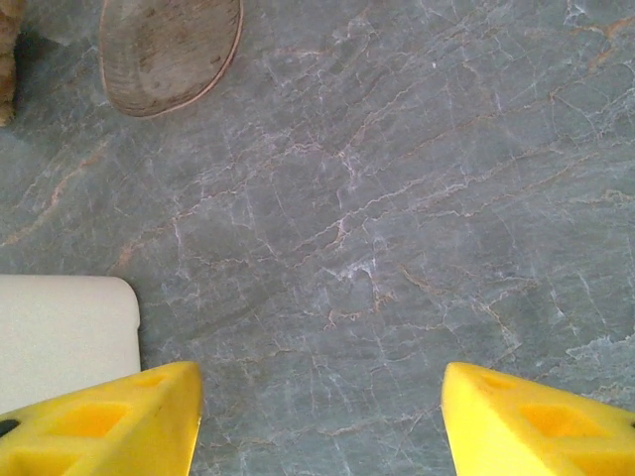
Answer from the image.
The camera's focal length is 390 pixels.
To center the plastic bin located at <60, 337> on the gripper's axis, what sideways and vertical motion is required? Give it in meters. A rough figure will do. It's 0.17 m left and 0.09 m down in the gripper's frame.
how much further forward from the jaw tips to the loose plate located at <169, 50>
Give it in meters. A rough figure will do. Close to 0.28 m.
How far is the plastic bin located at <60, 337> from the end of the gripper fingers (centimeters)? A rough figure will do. Looks like 23 cm.
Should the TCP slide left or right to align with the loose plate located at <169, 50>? Easy: left.
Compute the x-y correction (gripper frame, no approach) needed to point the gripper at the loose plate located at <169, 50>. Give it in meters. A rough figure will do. Shift 0.13 m left and 0.07 m up.
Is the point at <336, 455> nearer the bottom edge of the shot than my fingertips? Yes.
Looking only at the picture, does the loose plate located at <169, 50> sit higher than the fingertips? Yes.
